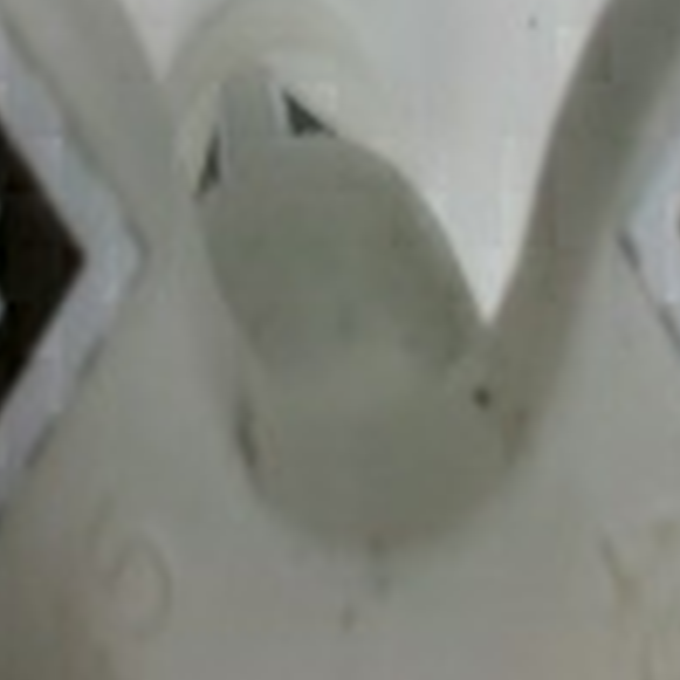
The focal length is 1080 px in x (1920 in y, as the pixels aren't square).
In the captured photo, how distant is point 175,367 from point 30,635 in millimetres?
14

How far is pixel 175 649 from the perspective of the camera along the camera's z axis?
0.07 meters

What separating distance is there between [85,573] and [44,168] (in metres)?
0.01

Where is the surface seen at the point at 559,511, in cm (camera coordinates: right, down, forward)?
(1.4, 0.6, 6.8)

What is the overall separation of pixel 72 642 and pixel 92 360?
0.037 feet

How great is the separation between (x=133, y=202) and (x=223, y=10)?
0.10 metres

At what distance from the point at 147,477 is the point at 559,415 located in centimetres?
2.5

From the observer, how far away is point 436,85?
168 millimetres

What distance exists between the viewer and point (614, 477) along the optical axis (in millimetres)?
68

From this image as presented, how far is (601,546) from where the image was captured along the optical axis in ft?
0.23

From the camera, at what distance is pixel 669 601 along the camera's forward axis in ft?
0.23

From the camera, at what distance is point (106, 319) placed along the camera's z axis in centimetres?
6.3

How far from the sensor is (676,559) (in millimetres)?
69

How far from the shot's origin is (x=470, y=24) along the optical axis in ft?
0.55

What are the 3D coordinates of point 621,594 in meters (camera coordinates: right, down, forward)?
(0.018, 0.009, 0.070)

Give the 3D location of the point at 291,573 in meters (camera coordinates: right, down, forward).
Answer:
(-0.003, 0.008, 0.068)

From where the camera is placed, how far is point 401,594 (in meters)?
0.07
